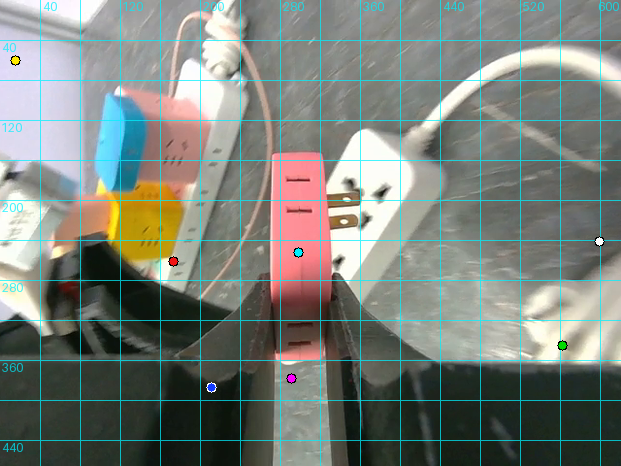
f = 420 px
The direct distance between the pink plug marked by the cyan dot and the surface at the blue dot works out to 6.3cm.
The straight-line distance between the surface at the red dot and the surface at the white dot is 35.0cm.
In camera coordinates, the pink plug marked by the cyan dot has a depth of 11.5cm.
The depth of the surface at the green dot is 15.1cm.
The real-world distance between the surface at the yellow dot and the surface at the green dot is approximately 89.6cm.
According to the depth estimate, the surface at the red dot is 41.2cm from the camera.
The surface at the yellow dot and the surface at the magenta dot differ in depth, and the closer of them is the surface at the magenta dot.
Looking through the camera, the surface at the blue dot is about 5.4cm away.
